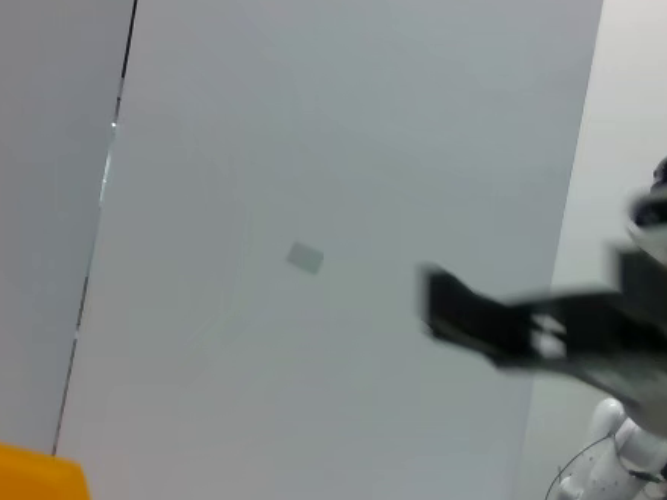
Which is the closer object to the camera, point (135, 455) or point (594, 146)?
point (135, 455)

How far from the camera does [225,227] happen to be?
0.81 metres

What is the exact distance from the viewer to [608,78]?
2363 mm

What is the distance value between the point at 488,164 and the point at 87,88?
355 millimetres

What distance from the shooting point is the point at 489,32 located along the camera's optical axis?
782 mm

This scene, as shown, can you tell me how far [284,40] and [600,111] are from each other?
67.69 inches

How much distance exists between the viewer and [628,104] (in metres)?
2.35

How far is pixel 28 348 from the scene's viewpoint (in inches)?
31.56

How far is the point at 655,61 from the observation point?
7.669 ft

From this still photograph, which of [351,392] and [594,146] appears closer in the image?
[351,392]

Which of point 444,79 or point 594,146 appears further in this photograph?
point 594,146

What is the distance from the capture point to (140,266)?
818 millimetres

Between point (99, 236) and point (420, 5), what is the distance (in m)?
0.34

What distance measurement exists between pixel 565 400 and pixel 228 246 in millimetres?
1754

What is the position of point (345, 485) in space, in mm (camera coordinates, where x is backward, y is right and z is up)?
(-777, 10, -199)

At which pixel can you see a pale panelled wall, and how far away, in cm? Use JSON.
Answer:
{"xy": [319, 149], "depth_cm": 79.9}

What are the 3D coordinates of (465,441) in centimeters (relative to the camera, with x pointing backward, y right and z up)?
(-76.4, 10.8, -15.7)

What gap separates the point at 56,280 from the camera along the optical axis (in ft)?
2.68
